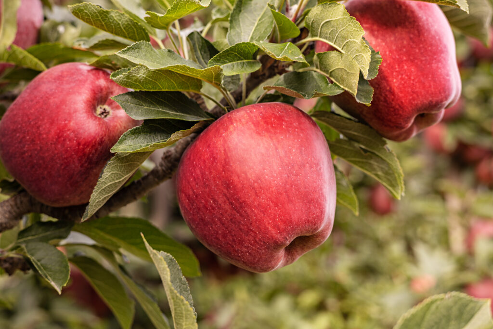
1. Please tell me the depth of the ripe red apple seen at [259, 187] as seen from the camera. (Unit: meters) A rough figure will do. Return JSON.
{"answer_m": 0.29}
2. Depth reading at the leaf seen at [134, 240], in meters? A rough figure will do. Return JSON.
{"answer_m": 0.37}
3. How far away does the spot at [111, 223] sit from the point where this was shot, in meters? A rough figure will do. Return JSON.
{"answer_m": 0.37}
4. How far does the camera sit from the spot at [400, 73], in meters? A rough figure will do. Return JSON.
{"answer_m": 0.32}
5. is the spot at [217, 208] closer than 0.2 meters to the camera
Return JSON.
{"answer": false}
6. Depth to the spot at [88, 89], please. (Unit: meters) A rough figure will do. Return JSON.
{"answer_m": 0.33}
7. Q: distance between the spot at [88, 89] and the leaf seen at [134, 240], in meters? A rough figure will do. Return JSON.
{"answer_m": 0.09}
